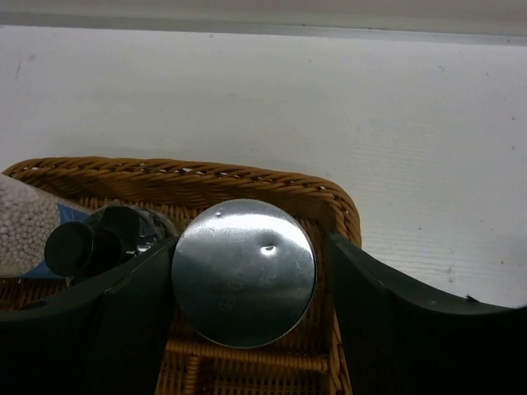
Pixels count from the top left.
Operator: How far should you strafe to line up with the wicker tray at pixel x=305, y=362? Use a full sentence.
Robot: The side offset from the fingertips to the wicker tray at pixel x=305, y=362 works out to 3.0 centimeters right.
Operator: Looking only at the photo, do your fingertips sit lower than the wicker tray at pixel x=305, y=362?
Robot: No.
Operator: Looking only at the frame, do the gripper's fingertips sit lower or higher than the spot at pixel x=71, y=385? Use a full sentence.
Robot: The gripper's fingertips are higher in the frame.
